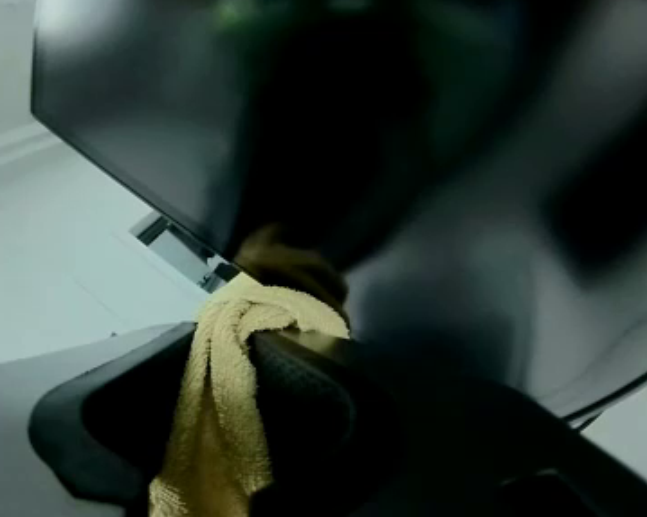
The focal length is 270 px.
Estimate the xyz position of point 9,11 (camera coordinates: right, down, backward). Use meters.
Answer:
(-2.180, -1.722, -0.529)

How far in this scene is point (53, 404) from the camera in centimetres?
4.3

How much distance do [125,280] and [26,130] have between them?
1.423m

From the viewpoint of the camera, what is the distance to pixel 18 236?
1.118 m

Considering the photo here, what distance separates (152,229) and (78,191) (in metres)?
0.810

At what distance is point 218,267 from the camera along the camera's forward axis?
1.708 meters

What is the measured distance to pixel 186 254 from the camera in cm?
245.5

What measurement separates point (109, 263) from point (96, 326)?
48.9cm

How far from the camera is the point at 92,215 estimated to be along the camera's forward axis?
1628 millimetres

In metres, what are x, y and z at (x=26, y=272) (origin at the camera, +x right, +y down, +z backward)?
(-1.836, 0.237, -1.102)

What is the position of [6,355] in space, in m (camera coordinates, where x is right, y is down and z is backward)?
(-1.631, 0.709, -0.867)

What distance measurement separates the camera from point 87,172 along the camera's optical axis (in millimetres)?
1733

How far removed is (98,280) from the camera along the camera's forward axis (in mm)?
1475

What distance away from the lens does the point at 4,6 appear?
46.1 cm

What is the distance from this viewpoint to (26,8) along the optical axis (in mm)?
627

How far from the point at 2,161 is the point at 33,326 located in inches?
48.23
